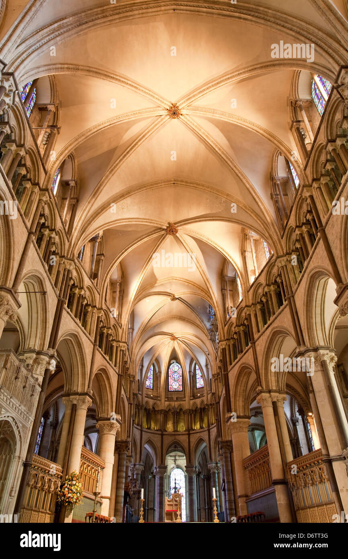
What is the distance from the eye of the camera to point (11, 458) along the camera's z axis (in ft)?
34.2

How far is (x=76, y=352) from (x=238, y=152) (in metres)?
11.2

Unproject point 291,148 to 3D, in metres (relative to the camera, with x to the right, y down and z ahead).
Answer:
(4.36, -4.88, 14.77)

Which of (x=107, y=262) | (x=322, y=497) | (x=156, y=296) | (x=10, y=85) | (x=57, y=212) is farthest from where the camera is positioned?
(x=156, y=296)

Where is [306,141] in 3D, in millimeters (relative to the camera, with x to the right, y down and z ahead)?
(4755, -4957, 14305)

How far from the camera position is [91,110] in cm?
1531

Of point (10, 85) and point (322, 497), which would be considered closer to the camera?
point (10, 85)

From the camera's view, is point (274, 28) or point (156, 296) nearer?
point (274, 28)

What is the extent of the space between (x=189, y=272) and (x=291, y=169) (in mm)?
11280

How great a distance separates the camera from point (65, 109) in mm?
15094

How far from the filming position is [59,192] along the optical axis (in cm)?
1684

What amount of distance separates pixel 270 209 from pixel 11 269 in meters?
11.5

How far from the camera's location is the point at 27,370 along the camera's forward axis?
1156 cm

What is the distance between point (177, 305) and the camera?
30.4 metres

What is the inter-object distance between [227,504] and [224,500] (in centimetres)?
131

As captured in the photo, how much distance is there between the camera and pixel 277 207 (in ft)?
57.6

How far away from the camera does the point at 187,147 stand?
18344mm

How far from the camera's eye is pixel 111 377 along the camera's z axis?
2041 cm

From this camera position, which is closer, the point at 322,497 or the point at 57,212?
the point at 322,497

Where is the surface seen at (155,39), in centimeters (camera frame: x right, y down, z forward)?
(-65, -831, 1374)

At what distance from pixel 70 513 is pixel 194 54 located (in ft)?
53.7

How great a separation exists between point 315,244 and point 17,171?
9.52 metres

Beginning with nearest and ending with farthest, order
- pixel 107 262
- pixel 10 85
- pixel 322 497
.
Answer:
pixel 10 85
pixel 322 497
pixel 107 262
